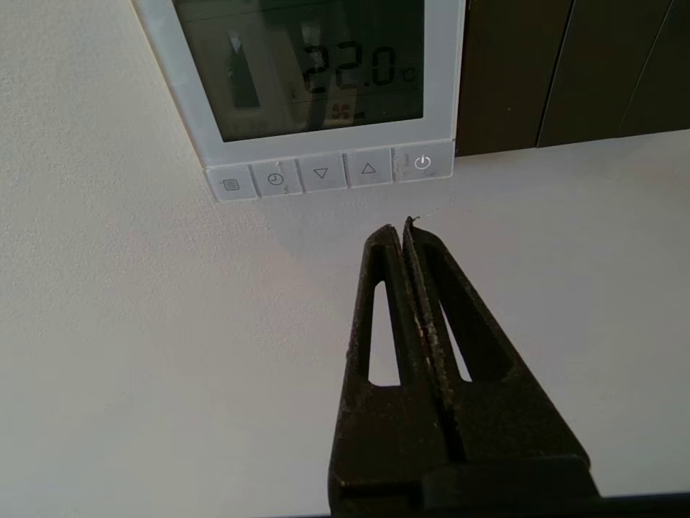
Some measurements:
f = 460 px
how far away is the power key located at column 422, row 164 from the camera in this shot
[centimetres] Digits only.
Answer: 15.8
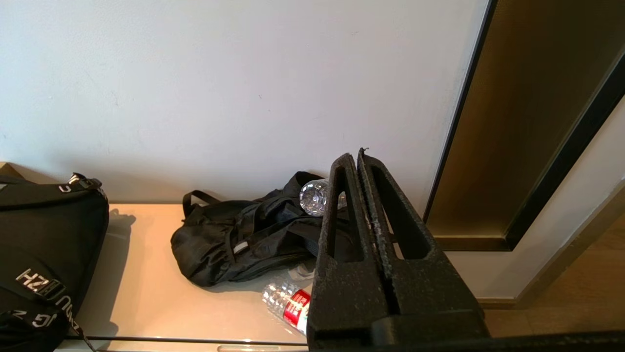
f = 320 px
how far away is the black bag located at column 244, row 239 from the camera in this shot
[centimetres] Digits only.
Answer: 71.1
